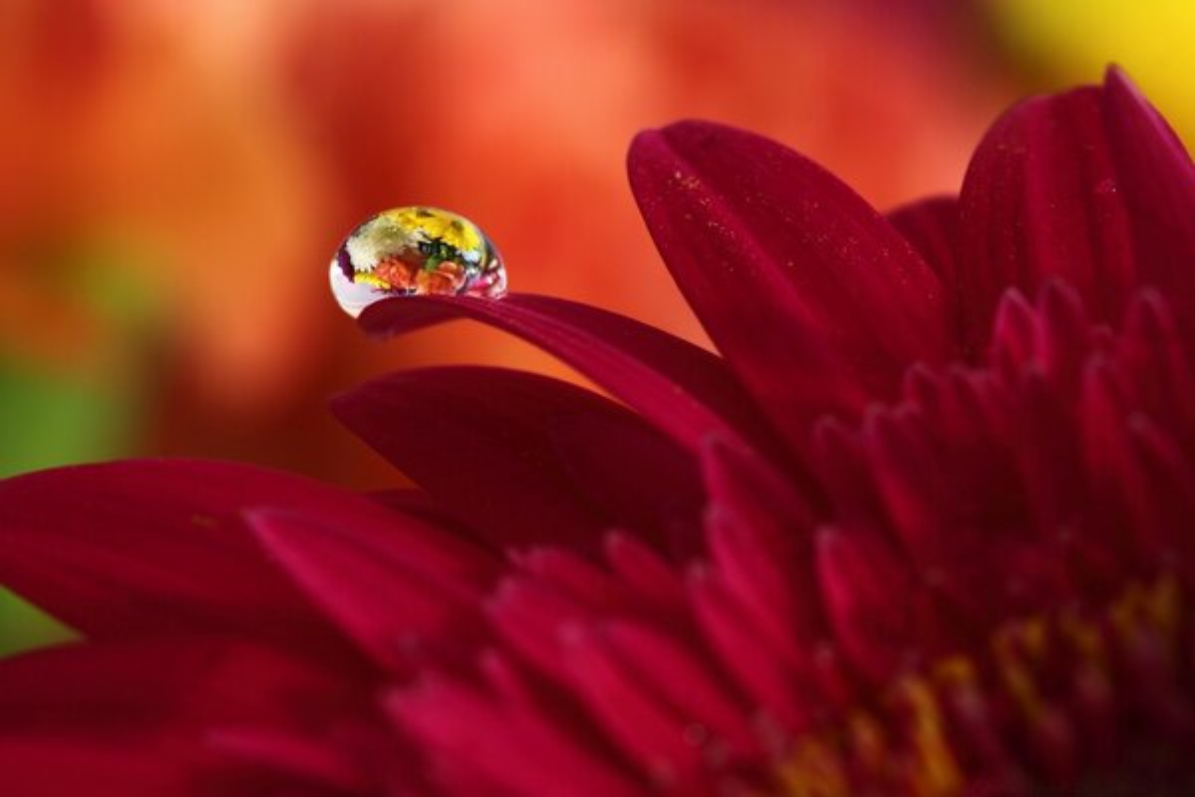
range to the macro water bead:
0.085 m.
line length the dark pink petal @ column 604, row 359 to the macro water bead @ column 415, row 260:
0.014 m.
